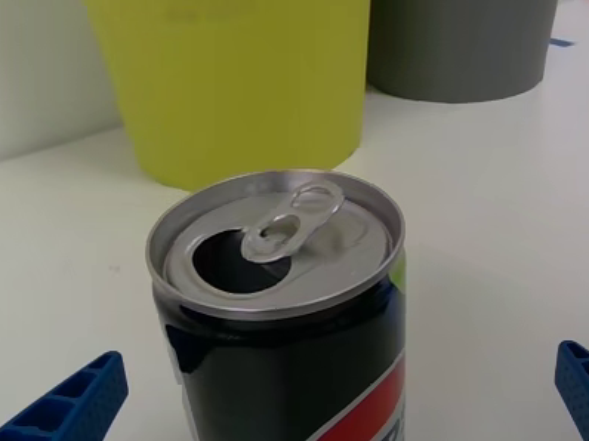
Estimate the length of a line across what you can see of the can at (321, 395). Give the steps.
Actual size: about 4.8 cm
Edges: (182, 395), (404, 395)
Size in pixels = 404 - 182 = 222 px
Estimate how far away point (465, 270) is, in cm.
27.6
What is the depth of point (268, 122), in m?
0.34
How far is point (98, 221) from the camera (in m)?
0.34
